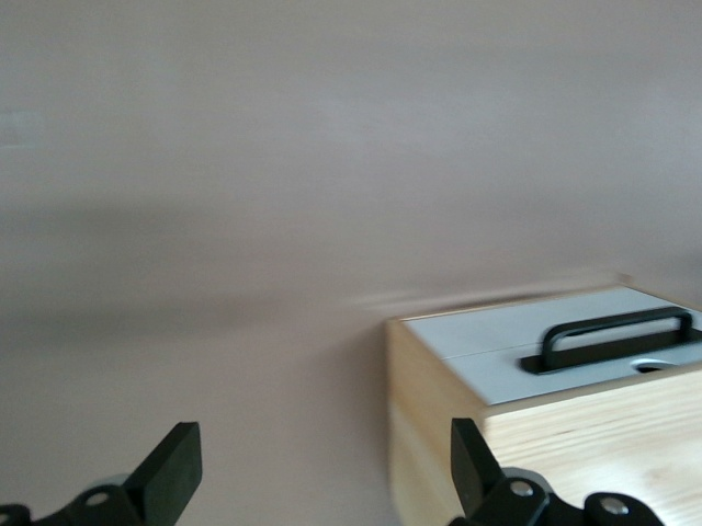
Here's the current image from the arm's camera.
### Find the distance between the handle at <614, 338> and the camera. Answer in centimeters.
The camera is 39.5 cm from the handle at <614, 338>.

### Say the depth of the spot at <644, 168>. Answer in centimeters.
Looks like 52.9 cm.

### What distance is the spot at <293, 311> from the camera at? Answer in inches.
It's about 17.9 in away.

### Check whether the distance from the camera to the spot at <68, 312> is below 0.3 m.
no

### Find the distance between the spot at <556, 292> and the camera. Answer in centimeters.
I'd estimate 54.1 cm.

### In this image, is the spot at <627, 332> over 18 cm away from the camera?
yes

